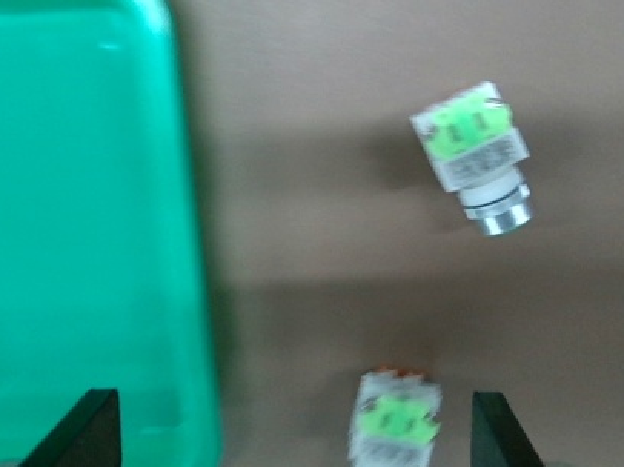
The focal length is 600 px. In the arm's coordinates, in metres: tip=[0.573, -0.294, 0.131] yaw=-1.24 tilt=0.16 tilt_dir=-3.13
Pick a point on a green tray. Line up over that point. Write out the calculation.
Green tray: pixel (20, 255)
Going straight down, the gripper lands at: (327, 238)
Offset right in the picture ≈ -0.159 m
Offset up in the picture ≈ -0.008 m
Picture right, in the arm's axes = (cos(yaw), sin(yaw)) = (cos(-1.24), sin(-1.24)) = (0.325, -0.946)
Picture up, in the arm's axes = (-sin(yaw), cos(yaw)) = (0.946, 0.325)
Move = offset right × picture right + offset up × picture up = -0.159 × (0.325, -0.946) + (-0.008) × (0.946, 0.325) = (-0.059, 0.148) m
Goal = tip + move = (0.573, -0.294) + (-0.059, 0.148) = (0.514, -0.146) m
Length of the move = √((-0.059)² + 0.148²) = 0.159 m
Lined up before the move (within 0.02 m)? 0.159 ≥ 0.02, so no
